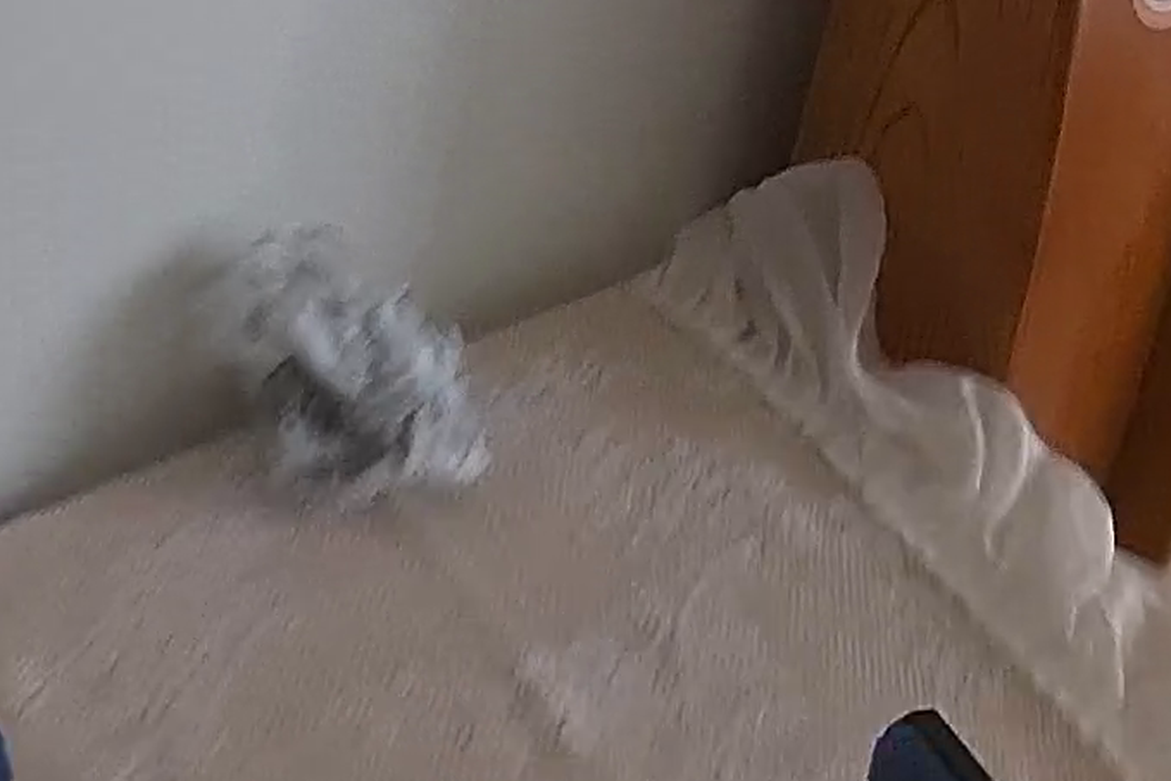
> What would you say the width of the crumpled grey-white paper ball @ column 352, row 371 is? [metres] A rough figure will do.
approx. 0.05m
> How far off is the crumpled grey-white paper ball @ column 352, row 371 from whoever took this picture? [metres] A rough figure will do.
approx. 0.25m
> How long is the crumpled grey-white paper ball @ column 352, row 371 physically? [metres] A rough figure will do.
approx. 0.07m
